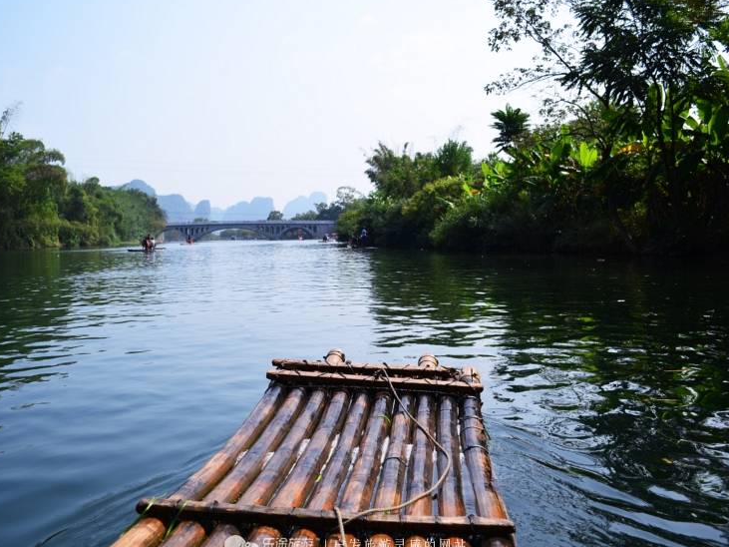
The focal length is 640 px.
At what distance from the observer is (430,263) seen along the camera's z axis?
2948cm

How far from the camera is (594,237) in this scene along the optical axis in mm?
28195

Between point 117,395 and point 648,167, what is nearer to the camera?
point 117,395

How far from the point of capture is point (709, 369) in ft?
25.1

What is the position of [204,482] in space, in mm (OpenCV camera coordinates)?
(-888, 1163, 3523)

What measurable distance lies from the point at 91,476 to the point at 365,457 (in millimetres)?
2196

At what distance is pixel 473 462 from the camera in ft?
13.3

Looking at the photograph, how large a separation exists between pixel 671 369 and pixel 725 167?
1743 cm

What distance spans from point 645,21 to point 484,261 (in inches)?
463

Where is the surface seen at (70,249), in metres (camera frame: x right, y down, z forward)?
(-34.93, -2.90, 74.65)

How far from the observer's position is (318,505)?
337cm

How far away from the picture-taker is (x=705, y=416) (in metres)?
5.93

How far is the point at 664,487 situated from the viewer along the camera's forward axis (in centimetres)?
443

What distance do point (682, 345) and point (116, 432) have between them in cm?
752

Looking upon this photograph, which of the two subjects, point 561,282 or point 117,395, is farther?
point 561,282

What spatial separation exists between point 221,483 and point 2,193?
2802 inches

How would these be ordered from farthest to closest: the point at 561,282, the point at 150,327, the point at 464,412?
the point at 561,282
the point at 150,327
the point at 464,412

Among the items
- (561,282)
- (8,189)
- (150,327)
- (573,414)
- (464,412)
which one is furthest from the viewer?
(8,189)

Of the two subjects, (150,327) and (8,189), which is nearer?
(150,327)

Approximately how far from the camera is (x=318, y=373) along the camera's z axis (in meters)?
5.60

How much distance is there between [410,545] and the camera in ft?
9.80

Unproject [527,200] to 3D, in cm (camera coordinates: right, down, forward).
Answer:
(801, -361, 3169)

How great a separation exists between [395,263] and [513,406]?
24597 millimetres
